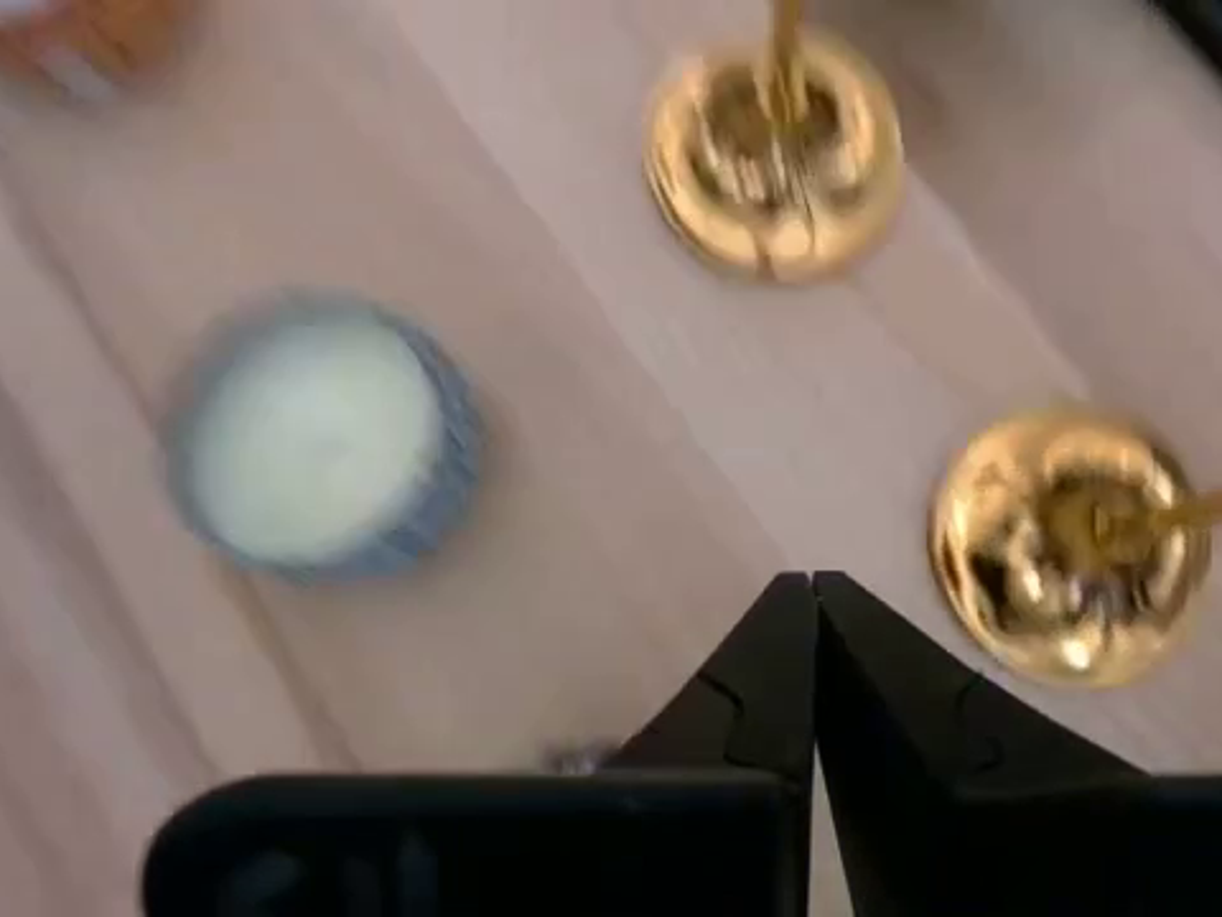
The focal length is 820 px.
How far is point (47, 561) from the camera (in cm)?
34.1
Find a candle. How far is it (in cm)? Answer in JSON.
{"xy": [329, 429], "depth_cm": 17.0}
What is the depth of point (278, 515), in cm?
16.6
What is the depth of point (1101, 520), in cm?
18.2
